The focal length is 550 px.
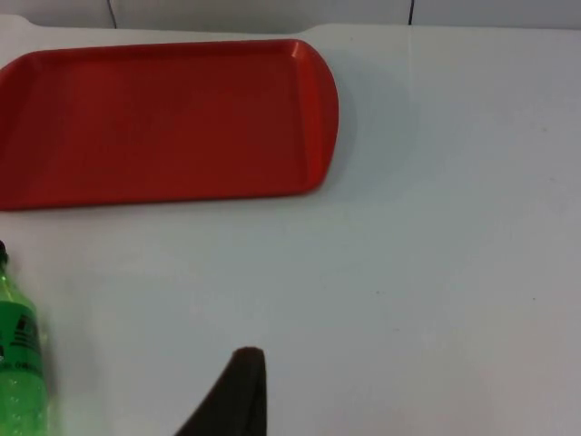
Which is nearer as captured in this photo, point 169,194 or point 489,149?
point 169,194

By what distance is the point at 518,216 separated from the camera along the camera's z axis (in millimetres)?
508

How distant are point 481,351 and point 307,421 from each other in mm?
144

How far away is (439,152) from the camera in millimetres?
566

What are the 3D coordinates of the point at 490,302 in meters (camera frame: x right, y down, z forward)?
(0.163, 0.056, 0.451)

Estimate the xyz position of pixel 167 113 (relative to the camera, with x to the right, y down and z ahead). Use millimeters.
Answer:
(-135, -133, 613)

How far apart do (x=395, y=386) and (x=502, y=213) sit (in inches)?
8.07

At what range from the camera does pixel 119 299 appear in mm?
463

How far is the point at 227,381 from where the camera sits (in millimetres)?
99

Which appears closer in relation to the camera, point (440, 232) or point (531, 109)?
point (440, 232)

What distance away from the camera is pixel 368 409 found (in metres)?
0.398

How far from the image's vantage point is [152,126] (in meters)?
0.599

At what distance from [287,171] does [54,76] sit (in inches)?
12.67

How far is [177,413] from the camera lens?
0.400 metres

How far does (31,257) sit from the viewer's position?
0.494m

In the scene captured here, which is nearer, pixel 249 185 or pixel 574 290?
pixel 574 290

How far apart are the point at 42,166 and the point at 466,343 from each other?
43.6 cm
